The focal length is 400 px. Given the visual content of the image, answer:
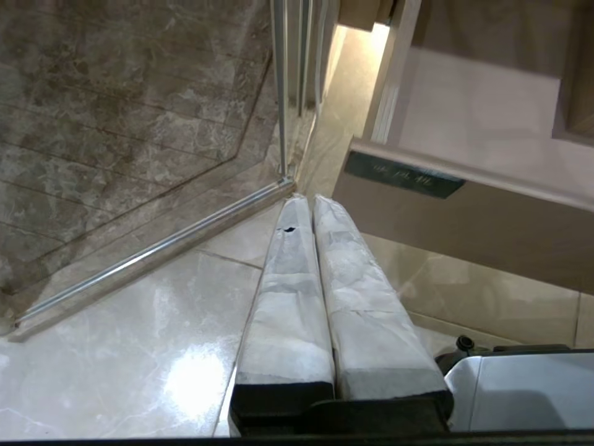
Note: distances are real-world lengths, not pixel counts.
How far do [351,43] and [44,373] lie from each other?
0.850m

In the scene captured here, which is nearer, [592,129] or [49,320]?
[592,129]

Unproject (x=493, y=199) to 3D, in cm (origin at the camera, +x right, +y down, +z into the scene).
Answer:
(16.1, -1.9, 34.0)

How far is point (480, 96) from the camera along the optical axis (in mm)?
559

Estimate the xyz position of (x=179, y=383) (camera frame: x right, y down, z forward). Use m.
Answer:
(-0.201, 0.273, 0.671)

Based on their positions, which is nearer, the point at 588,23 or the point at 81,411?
the point at 588,23

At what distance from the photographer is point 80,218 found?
716 mm

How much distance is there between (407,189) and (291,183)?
0.385 m

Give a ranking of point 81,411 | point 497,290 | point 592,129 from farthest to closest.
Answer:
point 497,290
point 81,411
point 592,129

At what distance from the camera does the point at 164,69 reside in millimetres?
796

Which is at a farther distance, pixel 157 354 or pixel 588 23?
pixel 157 354

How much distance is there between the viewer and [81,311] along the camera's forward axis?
68.9 centimetres

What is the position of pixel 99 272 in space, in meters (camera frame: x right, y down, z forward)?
(-0.344, 0.087, 0.684)

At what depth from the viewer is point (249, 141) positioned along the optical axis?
0.769 m

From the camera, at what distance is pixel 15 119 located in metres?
0.759

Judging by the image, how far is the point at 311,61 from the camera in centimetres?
65.3

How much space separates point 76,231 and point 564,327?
2.931 ft

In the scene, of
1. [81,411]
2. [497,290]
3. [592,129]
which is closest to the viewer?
[592,129]

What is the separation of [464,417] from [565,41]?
517 millimetres

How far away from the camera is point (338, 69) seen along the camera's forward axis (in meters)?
0.834

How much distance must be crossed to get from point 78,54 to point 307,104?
48.1 cm

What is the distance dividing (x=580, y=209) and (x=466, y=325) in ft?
1.523

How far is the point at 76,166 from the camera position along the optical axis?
0.738m
